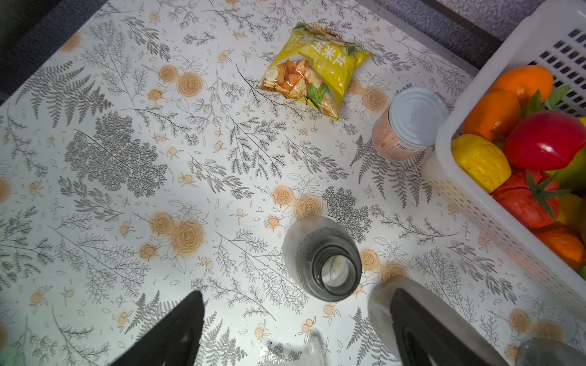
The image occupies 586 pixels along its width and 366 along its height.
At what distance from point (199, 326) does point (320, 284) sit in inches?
3.13

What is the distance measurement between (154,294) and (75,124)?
10.52 inches

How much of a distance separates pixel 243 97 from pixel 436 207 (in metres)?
0.331

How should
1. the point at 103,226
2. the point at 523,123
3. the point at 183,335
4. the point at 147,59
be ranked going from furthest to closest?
the point at 147,59 > the point at 103,226 > the point at 523,123 > the point at 183,335

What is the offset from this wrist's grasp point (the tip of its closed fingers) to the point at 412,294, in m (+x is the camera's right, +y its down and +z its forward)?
(0.128, 0.062, 0.130)

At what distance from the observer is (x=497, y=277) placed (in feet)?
0.939

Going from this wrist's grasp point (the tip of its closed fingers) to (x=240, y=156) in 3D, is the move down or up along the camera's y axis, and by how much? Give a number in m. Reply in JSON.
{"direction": "up", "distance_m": 0.090}

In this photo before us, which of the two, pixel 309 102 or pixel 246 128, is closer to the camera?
pixel 309 102

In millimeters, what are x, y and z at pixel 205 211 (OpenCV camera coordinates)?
(-128, 36, 292)

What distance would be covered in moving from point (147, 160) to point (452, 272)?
0.464 meters

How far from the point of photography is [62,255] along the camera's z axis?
0.911 feet

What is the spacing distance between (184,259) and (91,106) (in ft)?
0.873

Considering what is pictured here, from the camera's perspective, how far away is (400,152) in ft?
0.921

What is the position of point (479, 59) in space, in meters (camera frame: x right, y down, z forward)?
(0.319, -0.202, 0.355)

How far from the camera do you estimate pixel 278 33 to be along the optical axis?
1.134 feet

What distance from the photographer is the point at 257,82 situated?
1.080 feet

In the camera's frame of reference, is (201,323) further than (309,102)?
No

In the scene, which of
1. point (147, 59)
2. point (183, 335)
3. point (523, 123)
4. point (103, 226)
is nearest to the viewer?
point (183, 335)

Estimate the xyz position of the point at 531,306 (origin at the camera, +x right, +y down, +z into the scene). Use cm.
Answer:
(32.4, 15.6, 28.1)

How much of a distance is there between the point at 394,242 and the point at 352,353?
0.477ft

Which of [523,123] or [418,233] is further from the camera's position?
[418,233]

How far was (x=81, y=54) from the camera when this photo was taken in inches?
12.96

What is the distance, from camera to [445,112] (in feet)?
0.848

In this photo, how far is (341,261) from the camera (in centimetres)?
14.0

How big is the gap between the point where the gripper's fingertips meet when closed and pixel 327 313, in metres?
0.213

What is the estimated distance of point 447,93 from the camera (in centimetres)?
33.1

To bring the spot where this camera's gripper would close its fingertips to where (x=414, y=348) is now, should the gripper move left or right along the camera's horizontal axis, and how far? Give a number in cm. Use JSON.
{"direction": "right", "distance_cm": 4.7}
